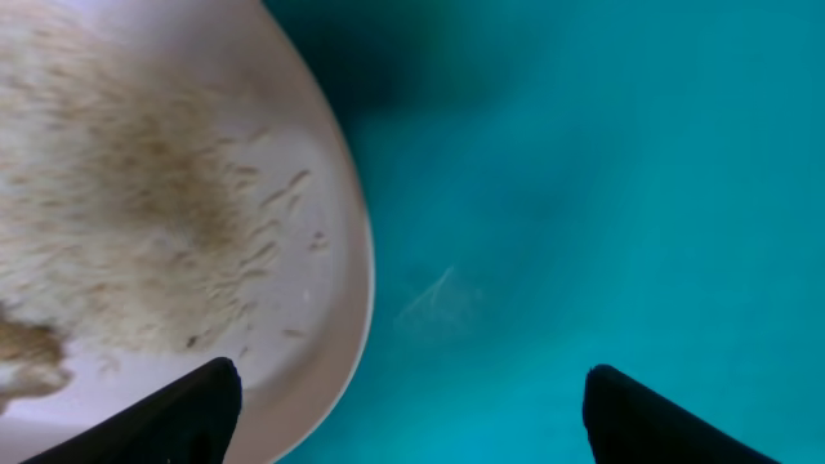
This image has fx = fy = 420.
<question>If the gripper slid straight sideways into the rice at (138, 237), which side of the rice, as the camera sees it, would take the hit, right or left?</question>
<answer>right</answer>
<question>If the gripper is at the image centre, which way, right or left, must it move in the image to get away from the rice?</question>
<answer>right</answer>
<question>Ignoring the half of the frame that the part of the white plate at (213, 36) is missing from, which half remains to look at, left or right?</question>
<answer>left</answer>
